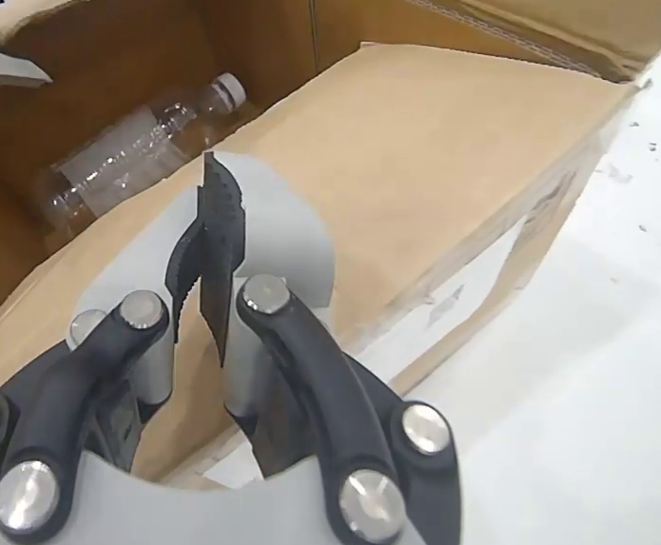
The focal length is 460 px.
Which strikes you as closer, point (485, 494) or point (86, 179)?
point (485, 494)

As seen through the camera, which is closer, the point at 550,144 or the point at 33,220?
the point at 550,144

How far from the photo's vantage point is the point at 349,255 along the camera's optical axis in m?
0.14

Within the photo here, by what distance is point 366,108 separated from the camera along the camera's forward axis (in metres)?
0.18

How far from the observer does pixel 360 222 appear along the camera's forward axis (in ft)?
0.48

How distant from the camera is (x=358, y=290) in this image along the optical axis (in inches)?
5.31

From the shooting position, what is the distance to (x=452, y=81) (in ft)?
0.59

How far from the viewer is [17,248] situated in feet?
0.79

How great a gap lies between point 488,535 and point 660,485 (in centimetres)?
8.3

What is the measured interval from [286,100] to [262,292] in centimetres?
15.0

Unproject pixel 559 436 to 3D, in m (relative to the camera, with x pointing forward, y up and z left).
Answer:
(0.268, -0.080, -0.110)

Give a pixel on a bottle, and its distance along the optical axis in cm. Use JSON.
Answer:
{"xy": [134, 153], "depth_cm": 30.3}

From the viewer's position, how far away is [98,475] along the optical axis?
0.06 meters

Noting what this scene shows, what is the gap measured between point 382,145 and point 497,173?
39mm

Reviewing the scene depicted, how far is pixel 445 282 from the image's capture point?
15.1 cm

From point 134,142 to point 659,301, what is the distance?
33.6 cm

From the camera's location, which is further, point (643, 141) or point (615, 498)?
point (643, 141)

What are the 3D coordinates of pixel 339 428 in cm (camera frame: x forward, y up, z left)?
(7.3, -2.3, 0.0)
